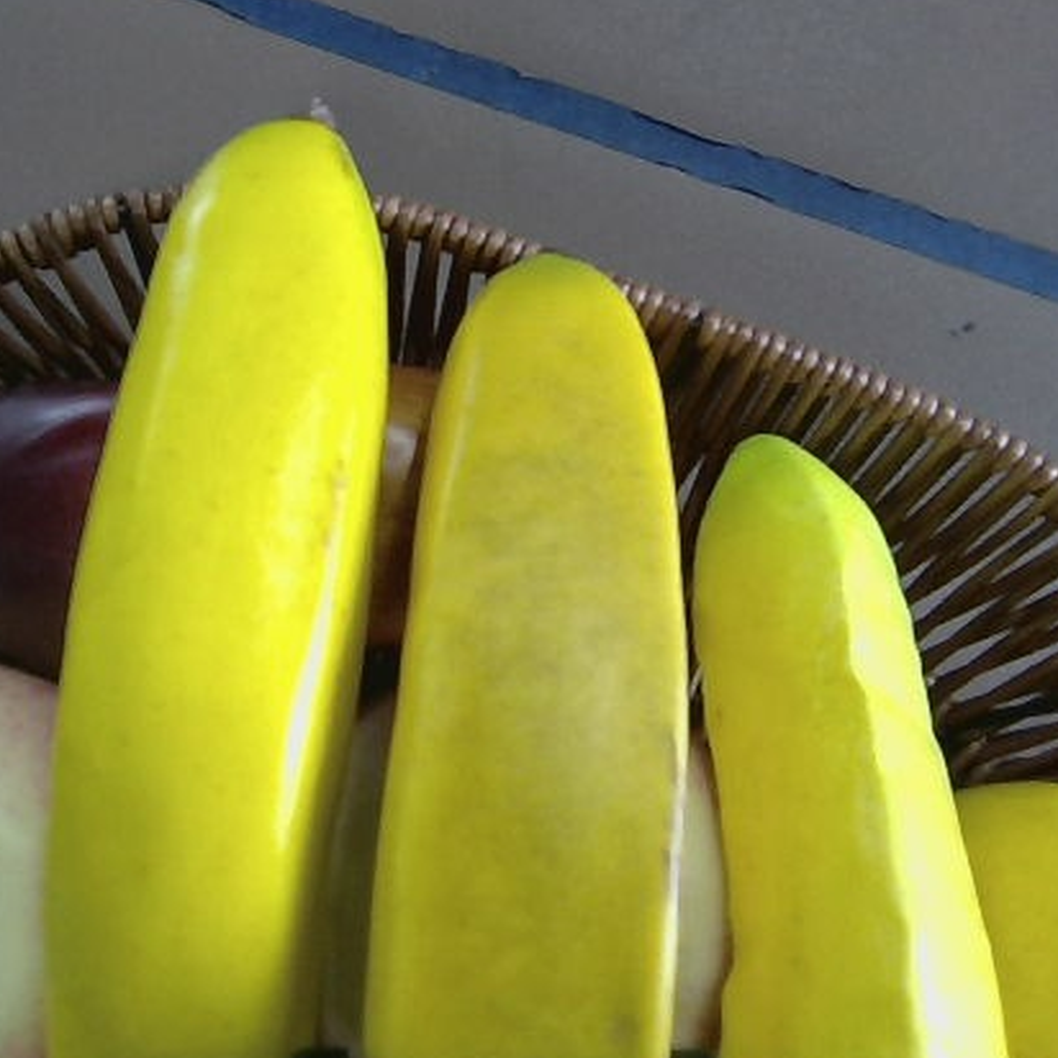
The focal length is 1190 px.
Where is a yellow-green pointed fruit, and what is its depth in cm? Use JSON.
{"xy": [527, 858], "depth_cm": 12.6}
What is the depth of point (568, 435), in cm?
15.7
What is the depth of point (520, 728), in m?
0.133
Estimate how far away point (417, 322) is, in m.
0.231
